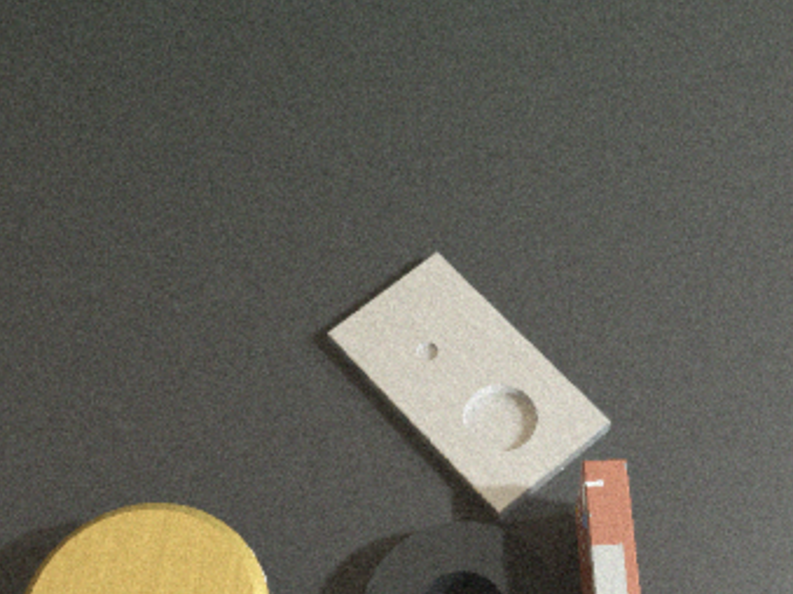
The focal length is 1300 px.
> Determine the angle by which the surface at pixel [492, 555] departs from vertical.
90°
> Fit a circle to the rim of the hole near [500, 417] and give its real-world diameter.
2.8 cm
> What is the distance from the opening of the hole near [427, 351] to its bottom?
0.3 cm
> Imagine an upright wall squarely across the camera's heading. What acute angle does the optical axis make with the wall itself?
31°
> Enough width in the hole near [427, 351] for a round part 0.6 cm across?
yes
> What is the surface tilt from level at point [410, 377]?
0°
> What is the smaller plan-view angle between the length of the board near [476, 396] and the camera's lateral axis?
51°
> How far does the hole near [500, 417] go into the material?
0.6 cm
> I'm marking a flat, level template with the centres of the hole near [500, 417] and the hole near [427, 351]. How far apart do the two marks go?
4.0 cm
